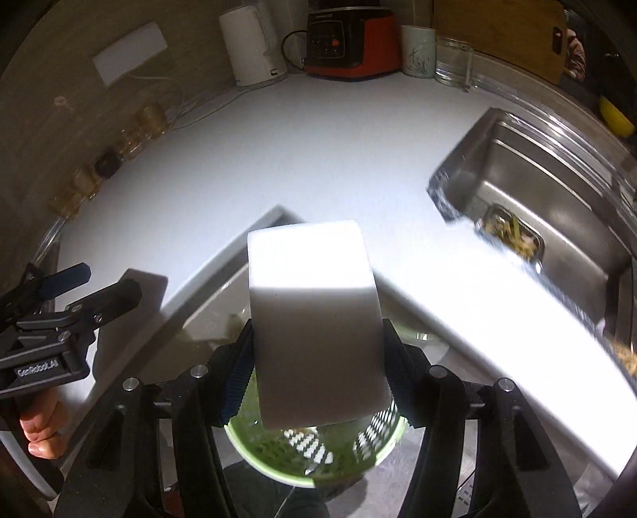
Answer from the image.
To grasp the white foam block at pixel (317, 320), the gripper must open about 2 inches.
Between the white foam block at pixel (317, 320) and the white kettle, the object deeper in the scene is the white kettle.
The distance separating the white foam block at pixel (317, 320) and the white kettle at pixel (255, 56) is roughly 25 inches.
